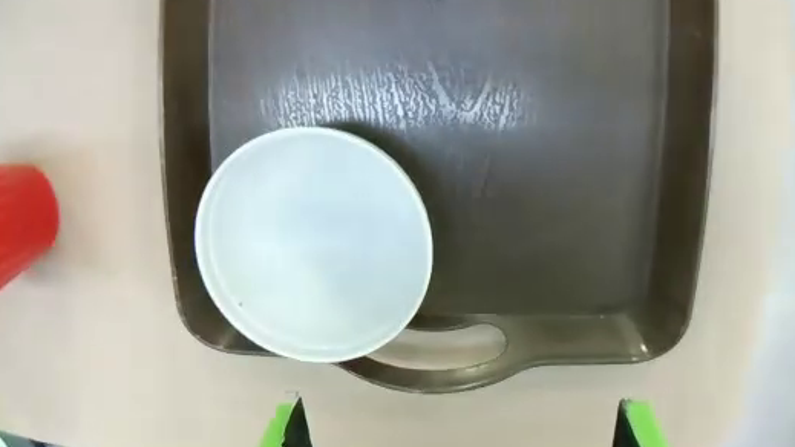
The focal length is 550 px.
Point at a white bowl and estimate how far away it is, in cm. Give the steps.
Pixel: (316, 245)
Endpoints: (195, 244), (431, 244)
Size in pixels = 431 - 195 = 236 px
Physical size ~ 11.7 cm
Distance = focal length * physical size / size in pixels = 550 * 11.7 / 236 = 27.3 cm
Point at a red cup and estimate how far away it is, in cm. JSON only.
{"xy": [6, 201], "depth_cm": 24.6}
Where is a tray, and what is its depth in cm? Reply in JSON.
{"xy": [524, 55], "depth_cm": 27.8}
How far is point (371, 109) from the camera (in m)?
0.28
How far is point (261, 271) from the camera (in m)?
0.27
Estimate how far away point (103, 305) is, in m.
0.32
